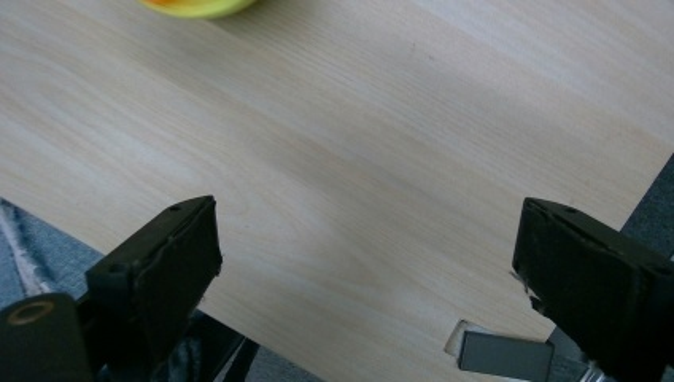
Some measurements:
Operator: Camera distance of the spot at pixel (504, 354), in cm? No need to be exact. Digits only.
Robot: 18
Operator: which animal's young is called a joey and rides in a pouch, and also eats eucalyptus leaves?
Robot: Koala
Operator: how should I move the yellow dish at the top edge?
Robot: Keep it level and move it slowly, since there's something orange in it that could tip out.
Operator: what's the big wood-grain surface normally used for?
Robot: Putting things on, as a tabletop
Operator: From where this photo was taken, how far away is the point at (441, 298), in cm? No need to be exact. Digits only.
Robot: 18
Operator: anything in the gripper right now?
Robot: No, the jaws are open with nothing between them but the view of the tabletop.
